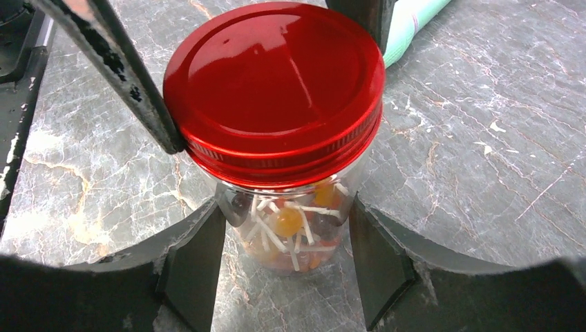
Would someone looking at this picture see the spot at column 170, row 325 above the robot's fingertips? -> No.
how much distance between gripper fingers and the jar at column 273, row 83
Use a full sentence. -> Distance from the claw tips to the jar at column 273, row 83 is estimated at 8.0 centimetres.
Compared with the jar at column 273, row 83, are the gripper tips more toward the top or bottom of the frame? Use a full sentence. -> The gripper tips are closer to the bottom edge than the jar at column 273, row 83.
